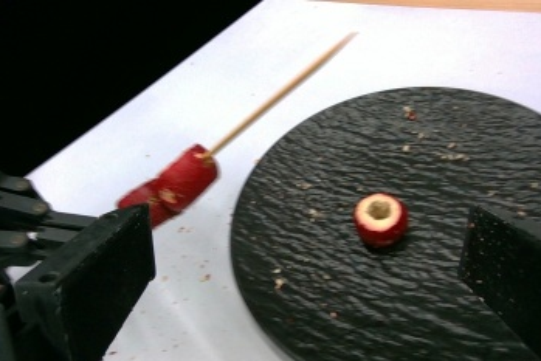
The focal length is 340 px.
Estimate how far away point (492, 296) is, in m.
0.083
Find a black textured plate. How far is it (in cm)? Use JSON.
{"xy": [361, 310], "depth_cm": 17.5}
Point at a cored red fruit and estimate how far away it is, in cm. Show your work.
Pixel: (379, 211)
Edge pixels: (380, 192), (380, 247)
Span in the image = 247 − 192 = 55 px
True span ≈ 3.1 cm
Depth = focal length × true span / span in the image = 340 × 3.1 / 55 = 19.2 cm
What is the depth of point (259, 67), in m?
0.407
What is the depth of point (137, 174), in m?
0.355
